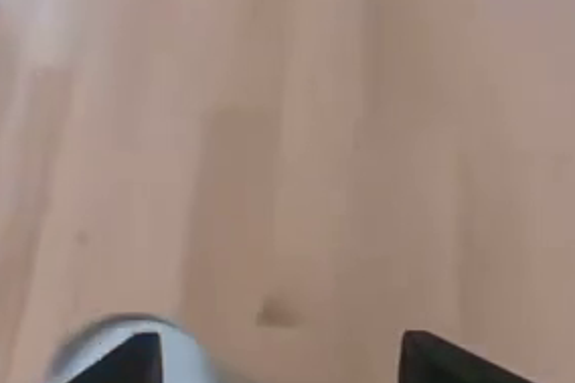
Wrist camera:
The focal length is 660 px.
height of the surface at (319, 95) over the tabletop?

0.000 m.

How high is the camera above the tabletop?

0.315 m.

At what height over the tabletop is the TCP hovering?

0.209 m.

